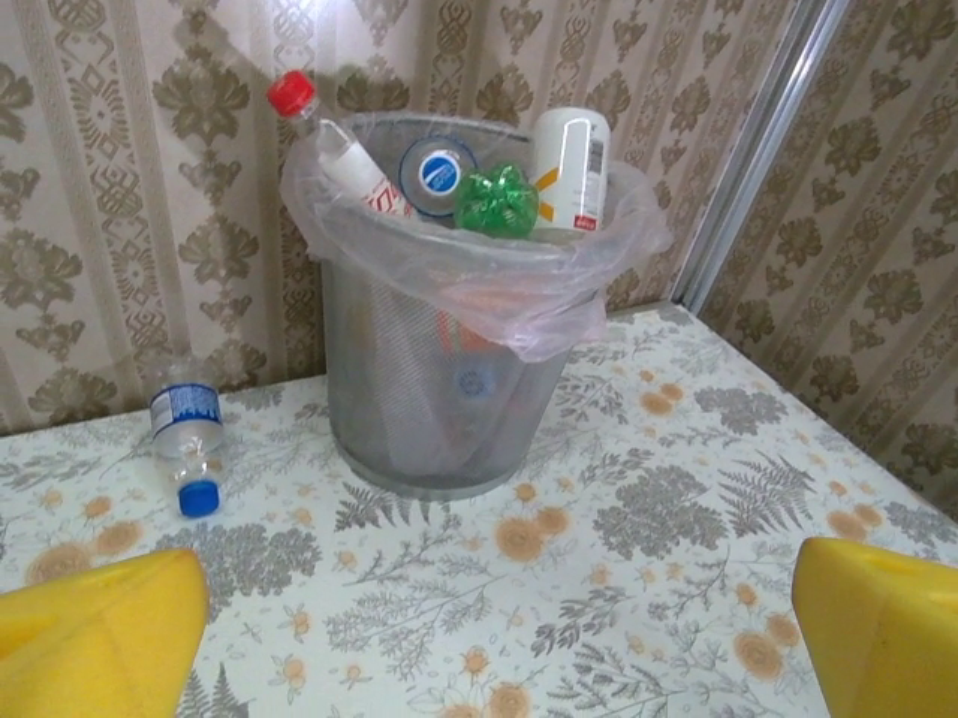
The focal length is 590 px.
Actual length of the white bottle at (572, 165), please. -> 9.7 cm
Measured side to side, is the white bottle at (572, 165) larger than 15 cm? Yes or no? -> No
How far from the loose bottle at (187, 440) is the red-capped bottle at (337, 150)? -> 27.6 cm
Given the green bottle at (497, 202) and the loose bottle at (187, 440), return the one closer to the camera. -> The green bottle
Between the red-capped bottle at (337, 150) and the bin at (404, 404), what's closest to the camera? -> The red-capped bottle
